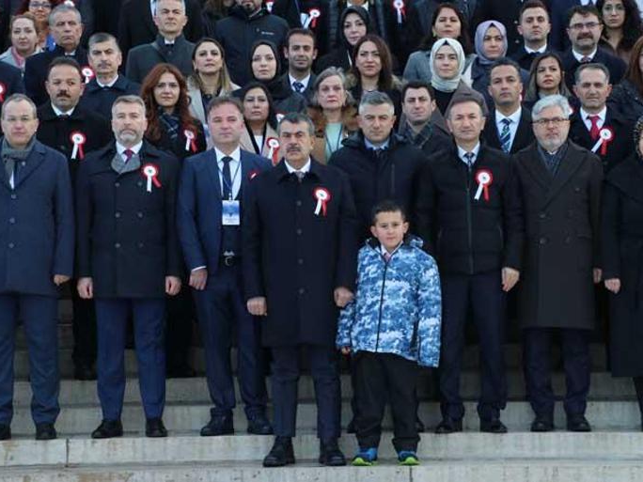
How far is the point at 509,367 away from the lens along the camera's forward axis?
12186mm

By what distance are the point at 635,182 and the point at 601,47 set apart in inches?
115

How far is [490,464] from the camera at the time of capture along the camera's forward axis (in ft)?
35.7

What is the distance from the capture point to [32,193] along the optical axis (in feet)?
36.7

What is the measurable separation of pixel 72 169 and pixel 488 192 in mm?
2862

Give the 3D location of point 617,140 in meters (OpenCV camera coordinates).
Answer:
(2.04, -0.69, 12.11)

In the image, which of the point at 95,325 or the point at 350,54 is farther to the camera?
the point at 350,54

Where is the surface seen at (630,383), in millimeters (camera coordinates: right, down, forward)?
(2099, 971, 11932)

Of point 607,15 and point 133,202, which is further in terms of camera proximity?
point 607,15

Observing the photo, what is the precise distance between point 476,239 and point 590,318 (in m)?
0.91

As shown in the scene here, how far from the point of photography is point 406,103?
12050 mm

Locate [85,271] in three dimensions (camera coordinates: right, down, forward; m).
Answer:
(-1.52, 0.19, 11.27)

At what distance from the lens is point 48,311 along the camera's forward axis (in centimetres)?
1120

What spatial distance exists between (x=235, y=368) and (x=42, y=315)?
154 centimetres

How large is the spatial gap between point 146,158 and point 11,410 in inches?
72.3

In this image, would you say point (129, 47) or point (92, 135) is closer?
point (92, 135)

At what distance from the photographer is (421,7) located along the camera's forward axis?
14864 mm

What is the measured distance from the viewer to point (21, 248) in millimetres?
11100

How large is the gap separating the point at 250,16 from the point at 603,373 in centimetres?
457

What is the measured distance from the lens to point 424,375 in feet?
38.6

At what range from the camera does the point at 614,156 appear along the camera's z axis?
12072mm
